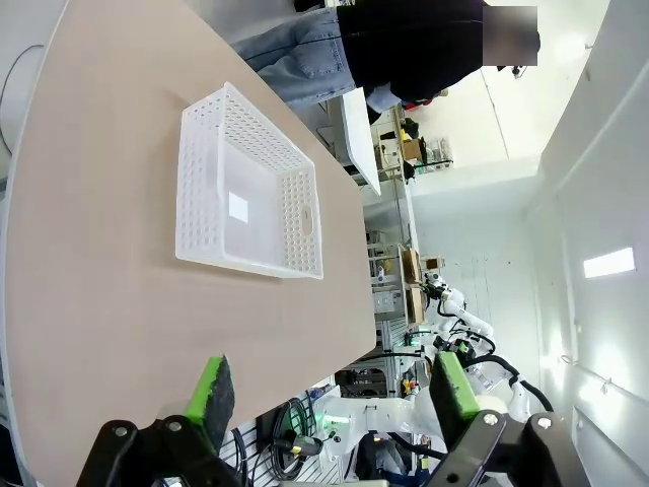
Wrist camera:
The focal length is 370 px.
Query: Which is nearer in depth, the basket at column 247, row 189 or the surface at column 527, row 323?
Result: the basket at column 247, row 189
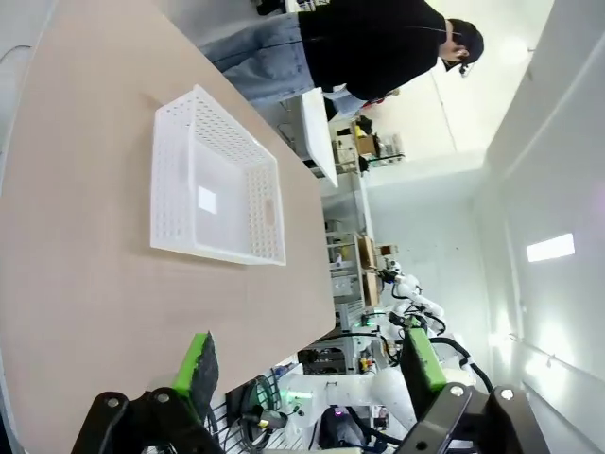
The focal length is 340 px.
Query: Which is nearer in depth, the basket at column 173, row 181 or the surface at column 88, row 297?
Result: the surface at column 88, row 297
